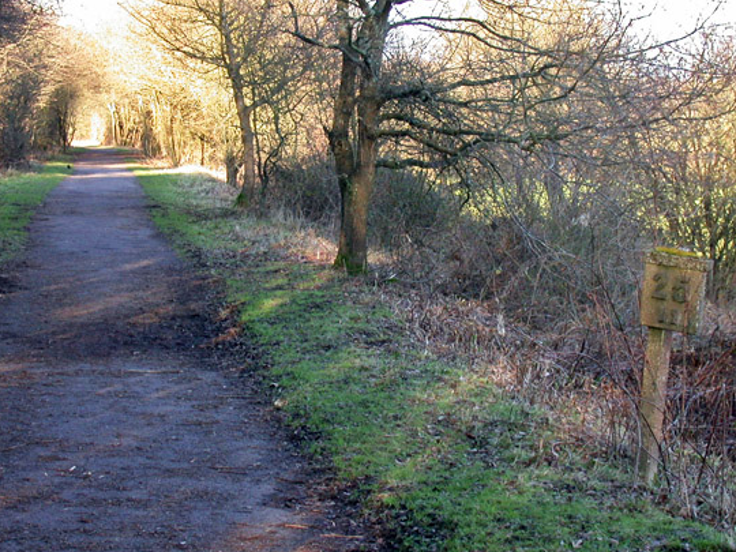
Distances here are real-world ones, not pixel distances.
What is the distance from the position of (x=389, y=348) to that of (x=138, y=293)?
18.6 ft

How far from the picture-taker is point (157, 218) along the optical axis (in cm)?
2289

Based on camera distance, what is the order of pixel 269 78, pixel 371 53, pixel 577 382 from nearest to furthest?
pixel 577 382 < pixel 371 53 < pixel 269 78

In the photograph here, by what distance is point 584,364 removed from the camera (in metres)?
9.88

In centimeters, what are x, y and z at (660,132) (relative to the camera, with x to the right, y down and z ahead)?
(356, -174, 1011)

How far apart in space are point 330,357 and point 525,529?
462 centimetres

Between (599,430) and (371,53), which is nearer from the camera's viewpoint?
(599,430)

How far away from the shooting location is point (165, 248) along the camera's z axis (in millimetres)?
18045

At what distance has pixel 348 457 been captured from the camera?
6.65 m

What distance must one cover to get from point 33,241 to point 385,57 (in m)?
9.62

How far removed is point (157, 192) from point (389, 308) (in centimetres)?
2060

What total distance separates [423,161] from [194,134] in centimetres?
2821

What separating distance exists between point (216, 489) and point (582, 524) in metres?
2.69

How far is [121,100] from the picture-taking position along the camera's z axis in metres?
58.6

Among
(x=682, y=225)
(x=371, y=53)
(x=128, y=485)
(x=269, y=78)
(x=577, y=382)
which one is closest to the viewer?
(x=128, y=485)

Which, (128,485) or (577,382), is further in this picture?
(577,382)

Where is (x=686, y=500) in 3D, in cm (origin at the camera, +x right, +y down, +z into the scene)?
(195, 138, 507)

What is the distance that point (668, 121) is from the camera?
937cm

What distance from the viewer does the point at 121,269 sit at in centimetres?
1560

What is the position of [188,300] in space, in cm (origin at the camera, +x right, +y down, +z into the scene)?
(-283, 39, 1327)

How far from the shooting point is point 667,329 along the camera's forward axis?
5.24 m

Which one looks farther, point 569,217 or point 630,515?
point 569,217

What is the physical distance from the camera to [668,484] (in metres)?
5.19
